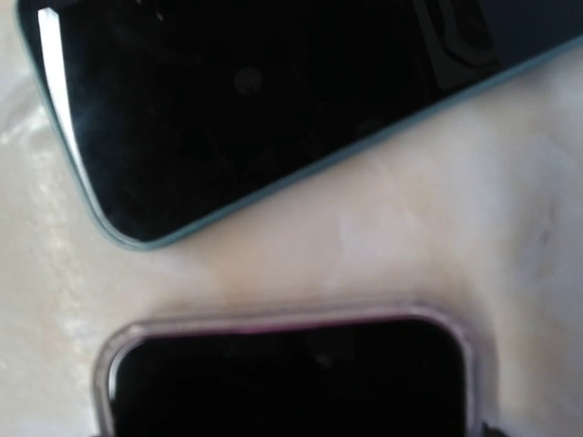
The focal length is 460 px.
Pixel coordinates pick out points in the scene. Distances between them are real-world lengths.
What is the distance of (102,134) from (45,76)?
0.019 meters

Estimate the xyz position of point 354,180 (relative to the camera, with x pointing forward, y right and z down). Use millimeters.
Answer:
(96, 14, -8)

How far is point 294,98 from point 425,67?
27mm

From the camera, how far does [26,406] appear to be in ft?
0.318

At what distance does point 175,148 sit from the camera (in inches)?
3.46

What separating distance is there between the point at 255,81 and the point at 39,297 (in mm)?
67

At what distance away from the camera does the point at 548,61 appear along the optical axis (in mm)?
95

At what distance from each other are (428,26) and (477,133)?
0.025 meters

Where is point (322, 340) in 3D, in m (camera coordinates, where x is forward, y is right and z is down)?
(0.081, 0.006, 0.022)

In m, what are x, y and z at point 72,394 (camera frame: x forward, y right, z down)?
(0.097, -0.049, 0.040)

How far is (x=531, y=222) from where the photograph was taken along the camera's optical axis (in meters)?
0.096

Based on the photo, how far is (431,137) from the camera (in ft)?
0.313

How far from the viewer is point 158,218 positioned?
0.288ft

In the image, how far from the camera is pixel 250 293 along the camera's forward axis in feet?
0.316

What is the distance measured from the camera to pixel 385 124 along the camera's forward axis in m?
0.087

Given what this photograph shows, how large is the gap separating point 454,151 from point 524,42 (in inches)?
1.07

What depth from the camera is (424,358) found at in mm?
81
